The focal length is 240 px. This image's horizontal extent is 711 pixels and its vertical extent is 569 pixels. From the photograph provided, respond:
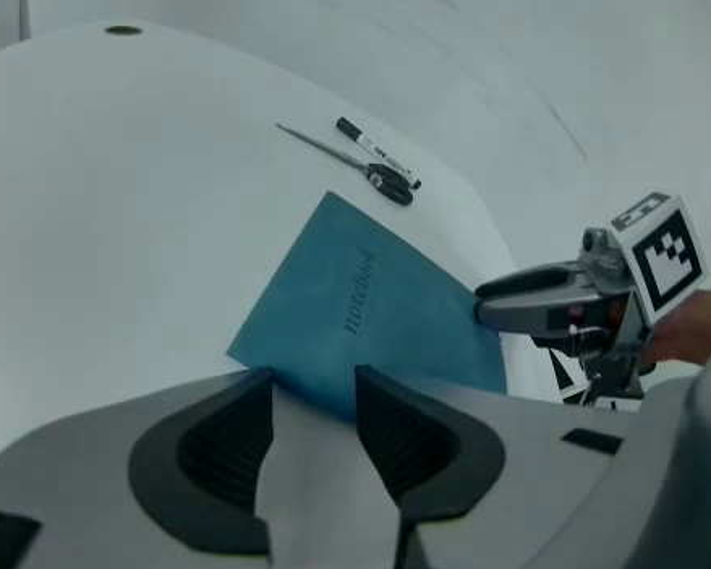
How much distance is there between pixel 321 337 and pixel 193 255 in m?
0.087

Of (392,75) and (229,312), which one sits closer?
(229,312)

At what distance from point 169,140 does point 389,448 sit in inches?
9.72

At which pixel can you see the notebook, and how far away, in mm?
[368,310], 161 mm

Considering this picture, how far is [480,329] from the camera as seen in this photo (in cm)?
22.1

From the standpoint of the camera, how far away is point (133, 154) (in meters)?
0.116

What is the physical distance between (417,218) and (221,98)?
0.272 m

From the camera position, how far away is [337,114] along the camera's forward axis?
1.114 feet

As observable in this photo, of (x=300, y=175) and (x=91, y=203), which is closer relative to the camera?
(x=91, y=203)

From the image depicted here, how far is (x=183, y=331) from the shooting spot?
101 millimetres

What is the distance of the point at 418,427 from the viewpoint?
0.260 feet

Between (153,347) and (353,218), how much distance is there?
169mm

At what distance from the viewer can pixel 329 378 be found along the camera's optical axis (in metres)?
0.133

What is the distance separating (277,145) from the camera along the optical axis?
0.689 feet

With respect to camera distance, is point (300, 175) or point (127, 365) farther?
point (300, 175)

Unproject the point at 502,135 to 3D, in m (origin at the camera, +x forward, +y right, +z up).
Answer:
(0.615, 0.461, 0.427)

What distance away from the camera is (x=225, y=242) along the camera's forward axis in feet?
0.442

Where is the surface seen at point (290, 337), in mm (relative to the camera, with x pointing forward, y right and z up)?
(131, -35, -30)
